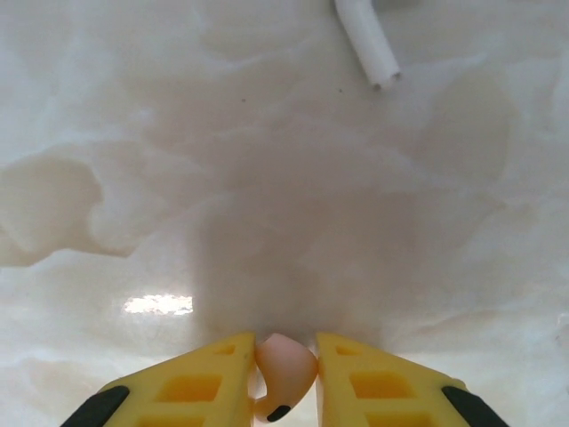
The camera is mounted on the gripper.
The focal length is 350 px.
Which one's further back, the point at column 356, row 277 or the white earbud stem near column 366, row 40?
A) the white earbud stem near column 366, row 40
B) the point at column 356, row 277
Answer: B
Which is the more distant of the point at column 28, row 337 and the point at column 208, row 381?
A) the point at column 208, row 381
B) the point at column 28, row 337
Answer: B
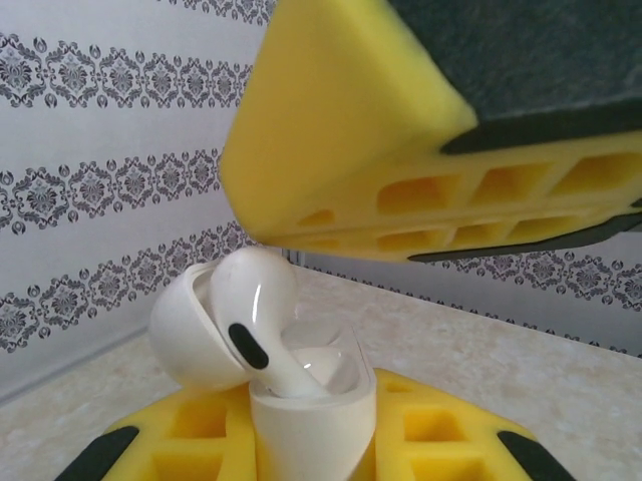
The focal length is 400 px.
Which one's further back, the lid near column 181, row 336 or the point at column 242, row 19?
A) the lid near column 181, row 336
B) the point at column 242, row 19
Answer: B
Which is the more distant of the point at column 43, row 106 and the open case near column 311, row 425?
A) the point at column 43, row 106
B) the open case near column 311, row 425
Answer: A
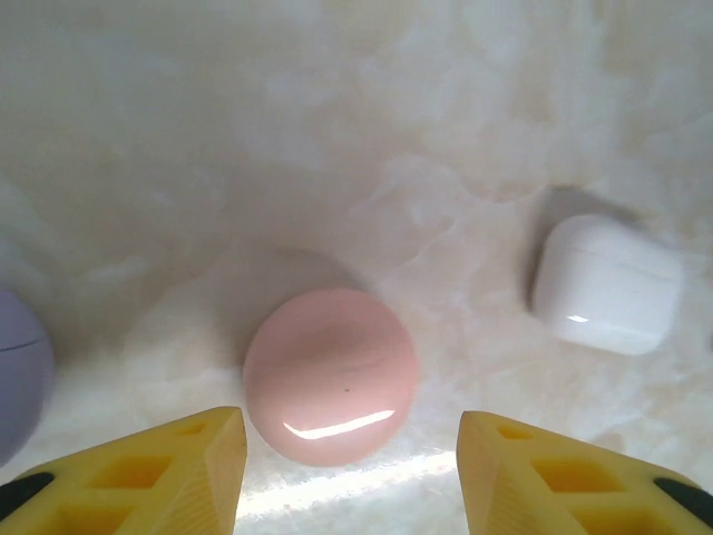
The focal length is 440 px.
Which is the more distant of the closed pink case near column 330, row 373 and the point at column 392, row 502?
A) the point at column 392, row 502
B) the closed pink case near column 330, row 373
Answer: A
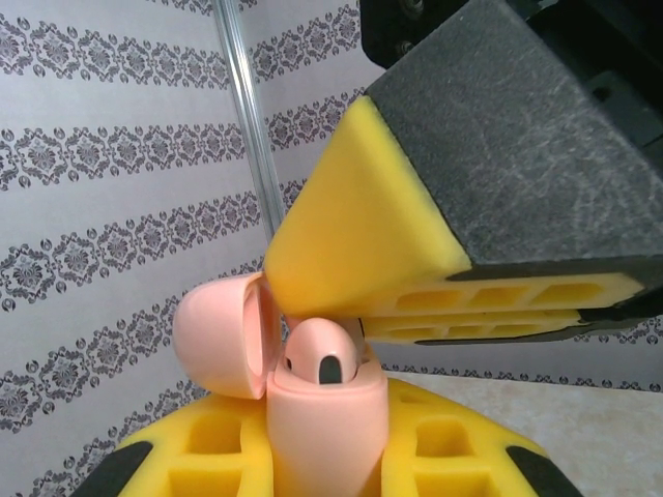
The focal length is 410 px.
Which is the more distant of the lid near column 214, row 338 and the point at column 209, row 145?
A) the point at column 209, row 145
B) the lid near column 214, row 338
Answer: A
